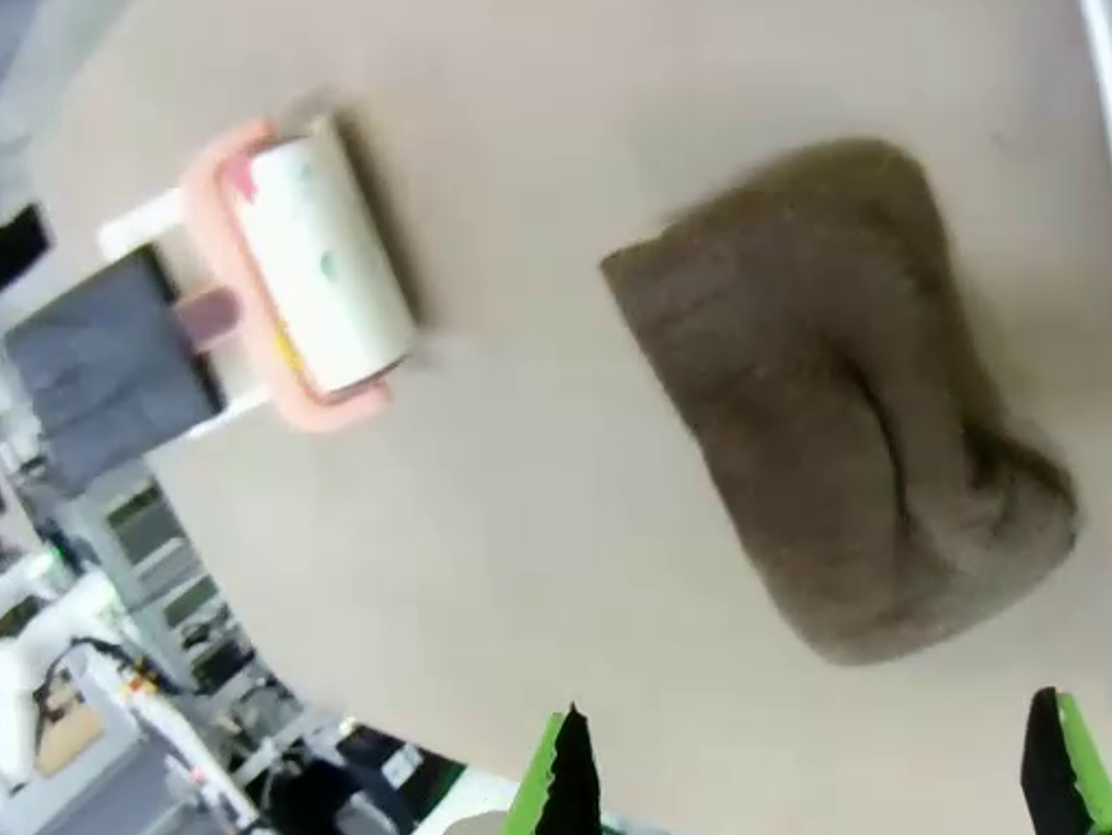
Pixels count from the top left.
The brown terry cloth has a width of 9 cm.
